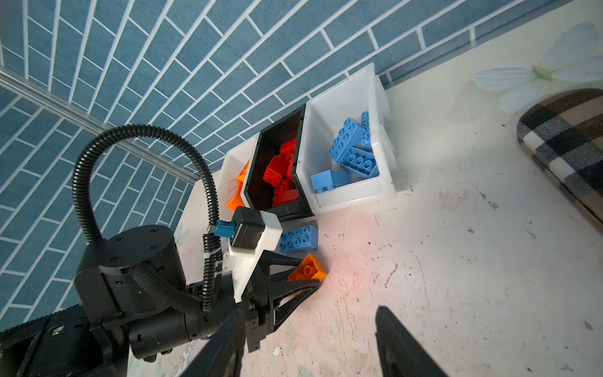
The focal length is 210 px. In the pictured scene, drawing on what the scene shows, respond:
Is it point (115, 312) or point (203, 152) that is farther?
point (203, 152)

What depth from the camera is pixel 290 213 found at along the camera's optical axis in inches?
13.84

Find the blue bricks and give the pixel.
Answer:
[353, 150]

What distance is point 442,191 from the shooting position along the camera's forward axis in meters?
0.25

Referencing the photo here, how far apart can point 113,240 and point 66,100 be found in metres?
0.71

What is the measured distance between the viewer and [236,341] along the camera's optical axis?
8.7 cm

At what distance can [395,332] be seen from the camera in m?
0.08

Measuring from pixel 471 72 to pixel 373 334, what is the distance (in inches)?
13.64

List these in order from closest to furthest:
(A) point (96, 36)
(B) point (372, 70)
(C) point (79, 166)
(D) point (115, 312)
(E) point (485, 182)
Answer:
(C) point (79, 166) < (D) point (115, 312) < (E) point (485, 182) < (B) point (372, 70) < (A) point (96, 36)

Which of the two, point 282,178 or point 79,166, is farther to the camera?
point 282,178

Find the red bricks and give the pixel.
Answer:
[277,173]

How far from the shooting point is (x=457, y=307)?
200 millimetres

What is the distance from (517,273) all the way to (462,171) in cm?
11.0

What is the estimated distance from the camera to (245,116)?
53.7 cm

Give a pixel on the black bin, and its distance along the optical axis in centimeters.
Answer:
(293, 208), 34.3 centimeters

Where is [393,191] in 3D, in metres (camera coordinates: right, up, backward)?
(0.106, 0.004, -0.254)

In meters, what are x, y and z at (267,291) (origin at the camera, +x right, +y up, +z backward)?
(-0.039, -0.096, -0.227)

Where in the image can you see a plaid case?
[568, 143]

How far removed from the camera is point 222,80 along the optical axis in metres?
0.46

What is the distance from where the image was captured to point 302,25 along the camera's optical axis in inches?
13.86

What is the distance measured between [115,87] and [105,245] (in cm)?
54.7
